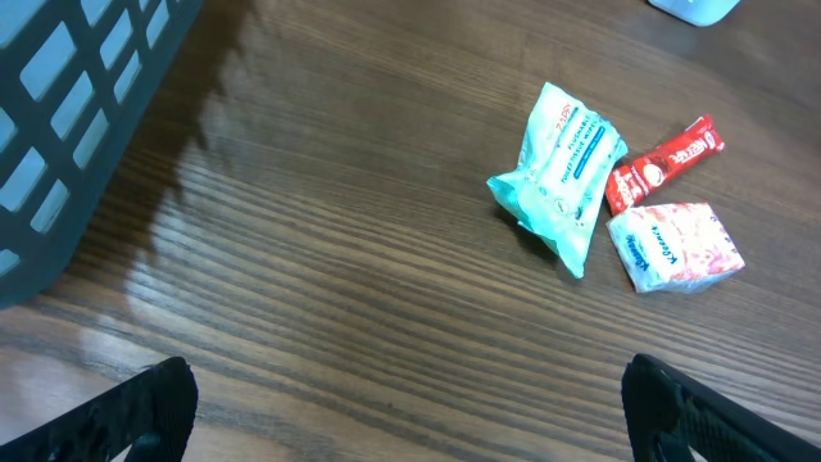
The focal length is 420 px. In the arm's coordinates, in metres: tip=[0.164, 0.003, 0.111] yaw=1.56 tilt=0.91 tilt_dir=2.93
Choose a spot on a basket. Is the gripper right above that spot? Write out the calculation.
Basket: pixel (86, 49)
Spot straight below the gripper: (343, 400)
Gap right in the image ≈ -0.113 m
Gap up in the image ≈ 0.115 m
Image right, in the arm's axes = (cos(yaw), sin(yaw)) = (cos(1.56), sin(1.56)) = (0.011, 1.000)
Image up, in the arm's axes = (-sin(yaw), cos(yaw)) = (-1.000, 0.011)
Move = gap right * image right + gap up * image up = -0.113 * (0.011, 1.000) + 0.115 * (-1.000, 0.011) = (-0.116, -0.112) m
New position = tip + move = (0.164, 0.003) + (-0.116, -0.112) = (0.048, -0.109) m
Length of the move = sqrt((-0.116)^2 + (-0.112)^2) = 0.161 m
Lined up (within 0.02 m)? 0.161 >= 0.02, so no
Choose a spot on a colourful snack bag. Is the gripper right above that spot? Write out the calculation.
Colourful snack bag: pixel (552, 191)
Spot straight below the gripper: (343, 400)
Gap right in the image ≈ 0.117 m
Gap up in the image ≈ 0.121 m
Image right, in the arm's axes = (cos(yaw), sin(yaw)) = (cos(1.56), sin(1.56)) = (0.011, 1.000)
Image up, in the arm's axes = (-sin(yaw), cos(yaw)) = (-1.000, 0.011)
Move = gap right * image right + gap up * image up = 0.117 * (0.011, 1.000) + 0.121 * (-1.000, 0.011) = (-0.120, 0.118) m
New position = tip + move = (0.164, 0.003) + (-0.120, 0.118) = (0.044, 0.121) m
Length of the move = sqrt((-0.120)^2 + 0.118^2) = 0.168 m
Lined up (within 0.02 m)? 0.168 >= 0.02, so no
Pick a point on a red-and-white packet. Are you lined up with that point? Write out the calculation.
Red-and-white packet: pixel (636, 179)
Spot straight below the gripper: (343, 400)
Gap right in the image ≈ 0.204 m
Gap up in the image ≈ 0.155 m
Image right, in the arm's axes = (cos(yaw), sin(yaw)) = (cos(1.56), sin(1.56)) = (0.011, 1.000)
Image up, in the arm's axes = (-sin(yaw), cos(yaw)) = (-1.000, 0.011)
Move = gap right * image right + gap up * image up = 0.204 * (0.011, 1.000) + 0.155 * (-1.000, 0.011) = (-0.153, 0.206) m
New position = tip + move = (0.164, 0.003) + (-0.153, 0.206) = (0.011, 0.209) m
Length of the move = sqrt((-0.153)^2 + 0.206^2) = 0.257 m
Lined up (within 0.02 m)? 0.257 >= 0.02, so no
